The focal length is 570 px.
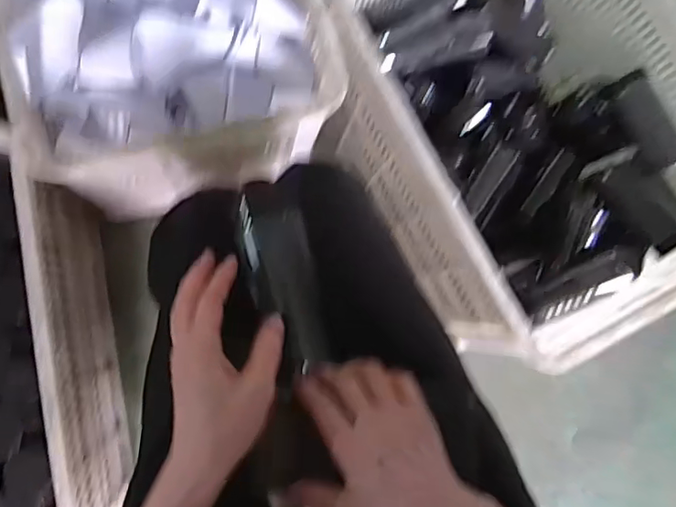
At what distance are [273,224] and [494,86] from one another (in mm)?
732

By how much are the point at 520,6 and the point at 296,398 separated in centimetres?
82.8

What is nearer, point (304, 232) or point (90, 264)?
point (304, 232)

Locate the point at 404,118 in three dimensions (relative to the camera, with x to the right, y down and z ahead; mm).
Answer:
(80, -173, 744)

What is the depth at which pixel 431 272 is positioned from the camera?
945 mm

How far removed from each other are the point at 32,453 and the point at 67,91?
1.561 feet

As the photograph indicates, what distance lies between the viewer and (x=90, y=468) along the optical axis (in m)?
0.764

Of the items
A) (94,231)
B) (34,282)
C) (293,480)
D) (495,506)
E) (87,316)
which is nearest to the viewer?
(495,506)

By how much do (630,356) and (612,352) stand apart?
4.0 cm

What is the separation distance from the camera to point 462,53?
0.937 m

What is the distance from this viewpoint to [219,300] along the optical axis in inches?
16.79

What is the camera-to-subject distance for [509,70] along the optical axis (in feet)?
3.458

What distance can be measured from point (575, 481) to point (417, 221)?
0.590 m

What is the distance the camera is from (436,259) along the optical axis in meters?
0.905

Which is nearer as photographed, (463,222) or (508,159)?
(463,222)

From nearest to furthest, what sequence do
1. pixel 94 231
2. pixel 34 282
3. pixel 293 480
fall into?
pixel 293 480, pixel 34 282, pixel 94 231

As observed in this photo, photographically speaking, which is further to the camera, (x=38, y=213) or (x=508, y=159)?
(x=508, y=159)

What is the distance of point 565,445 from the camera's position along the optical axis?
1095mm

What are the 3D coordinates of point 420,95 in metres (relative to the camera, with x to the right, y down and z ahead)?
(0.132, -0.267, 0.984)

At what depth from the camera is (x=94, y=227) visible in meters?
0.972

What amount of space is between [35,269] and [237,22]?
43.2 centimetres

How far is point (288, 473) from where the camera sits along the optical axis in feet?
1.515

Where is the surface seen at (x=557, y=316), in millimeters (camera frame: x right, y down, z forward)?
(324, 95, 901)
